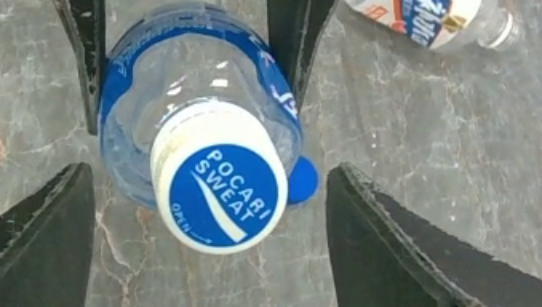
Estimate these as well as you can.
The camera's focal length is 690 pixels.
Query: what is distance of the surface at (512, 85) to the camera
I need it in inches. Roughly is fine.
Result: 22 in.
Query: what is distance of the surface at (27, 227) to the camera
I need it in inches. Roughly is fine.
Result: 4 in.
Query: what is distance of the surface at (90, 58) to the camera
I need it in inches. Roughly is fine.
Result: 8 in.
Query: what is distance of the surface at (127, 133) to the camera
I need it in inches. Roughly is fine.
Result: 8 in.
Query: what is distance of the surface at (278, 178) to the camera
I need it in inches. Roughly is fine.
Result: 6 in.
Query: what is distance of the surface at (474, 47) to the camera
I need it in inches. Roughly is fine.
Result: 22 in.
